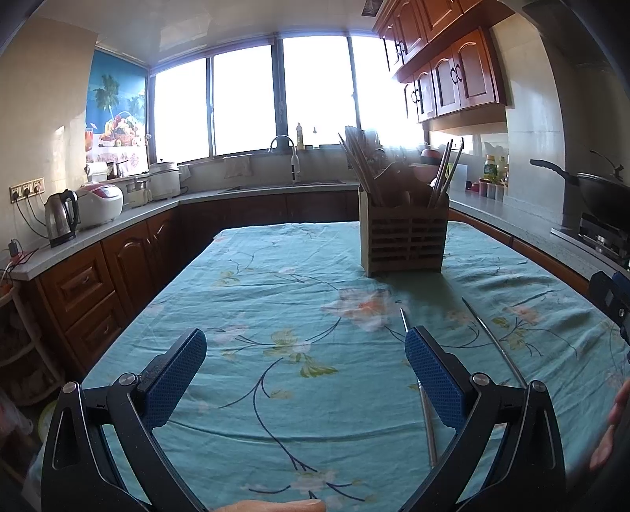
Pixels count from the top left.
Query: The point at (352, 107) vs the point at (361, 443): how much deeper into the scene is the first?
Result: From the viewpoint, the point at (352, 107) is farther than the point at (361, 443) by approximately 1.65 m.
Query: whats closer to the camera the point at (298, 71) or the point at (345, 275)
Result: The nearer to the camera, of the point at (298, 71) and the point at (345, 275), is the point at (345, 275).
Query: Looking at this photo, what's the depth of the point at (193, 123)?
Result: In camera coordinates, the point at (193, 123) has a depth of 1.84 m.
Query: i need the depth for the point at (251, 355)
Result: From where the picture was taken, the point at (251, 355) is about 0.23 m away.
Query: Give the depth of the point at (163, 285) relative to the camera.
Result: Judging by eye, the point at (163, 285) is 1.22 m from the camera.
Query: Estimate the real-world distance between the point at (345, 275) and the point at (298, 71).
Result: The estimated distance from the point at (298, 71) to the point at (345, 275) is 2.11 m.
